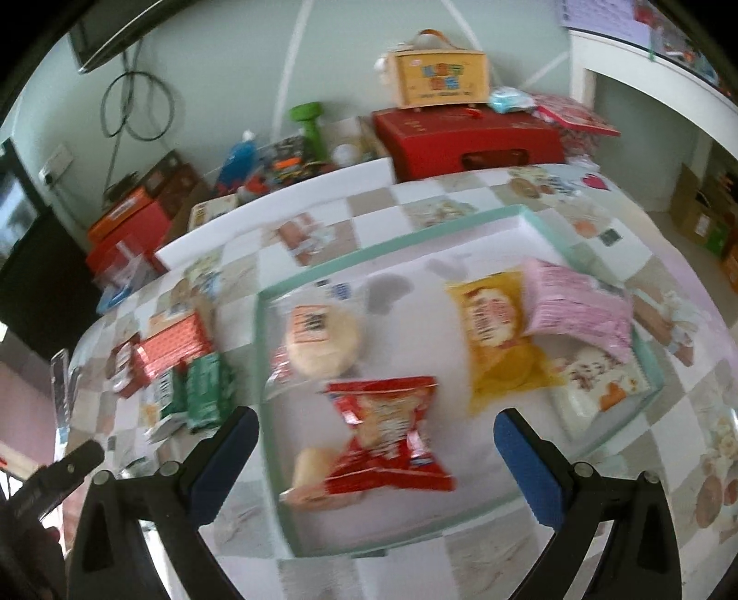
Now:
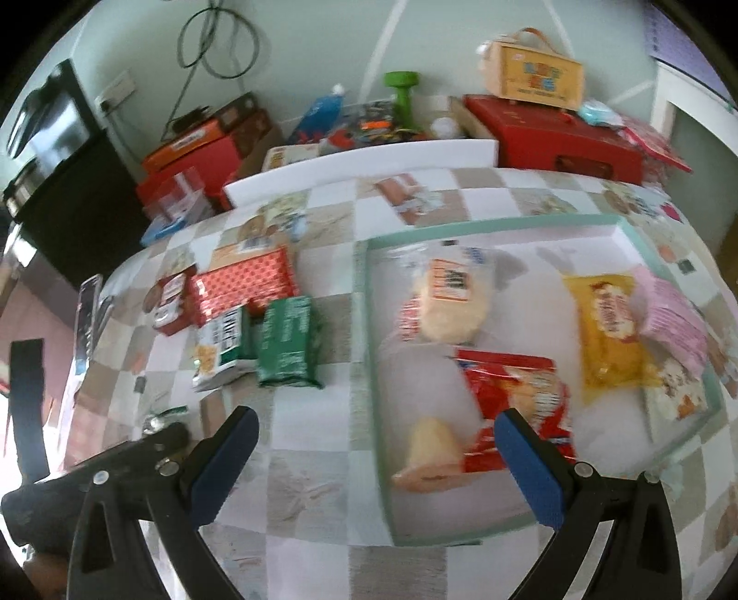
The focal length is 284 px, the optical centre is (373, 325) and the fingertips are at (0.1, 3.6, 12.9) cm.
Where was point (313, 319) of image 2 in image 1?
[223, 371]
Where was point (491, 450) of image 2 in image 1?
[350, 474]
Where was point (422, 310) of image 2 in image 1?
[288, 355]
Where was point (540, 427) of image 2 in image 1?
[396, 450]
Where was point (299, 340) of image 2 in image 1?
[212, 391]
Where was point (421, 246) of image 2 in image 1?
[298, 291]
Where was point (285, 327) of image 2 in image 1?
[202, 382]
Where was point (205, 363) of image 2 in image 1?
[151, 419]
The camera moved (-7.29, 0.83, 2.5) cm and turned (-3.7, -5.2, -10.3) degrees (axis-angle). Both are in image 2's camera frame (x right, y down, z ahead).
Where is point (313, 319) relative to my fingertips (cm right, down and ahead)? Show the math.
In image 1: (223, 371)
Lens distortion: too large to triangulate
Estimated depth ≈ 22.3 cm
Right of the camera = (x - centre x) · depth / focal length = (313 - 373) · 22.3 / 284 = -4.7 cm
Down from the camera = (y - centre y) · depth / focal length = (319 - 325) · 22.3 / 284 = -0.5 cm
Offset = (right, down, depth) - fingertips = (-4.7, -0.5, 22.3) - (0.1, 3.6, 12.9) = (-4.8, -4.1, 9.4) cm
Would the fingertips close on that exact spot? no
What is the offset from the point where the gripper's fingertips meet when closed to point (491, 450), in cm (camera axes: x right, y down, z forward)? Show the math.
In image 1: (350, 474)
Lens distortion: too large to triangulate
Estimated depth ≈ 12.2 cm
Right of the camera ≈ 5.8 cm
Down from the camera ≈ 6.2 cm
Offset = (right, down, depth) - fingertips = (5.8, 6.2, 12.2) - (0.1, 3.6, 12.9) = (5.7, 2.6, -0.7) cm
Would the fingertips close on that exact spot? no
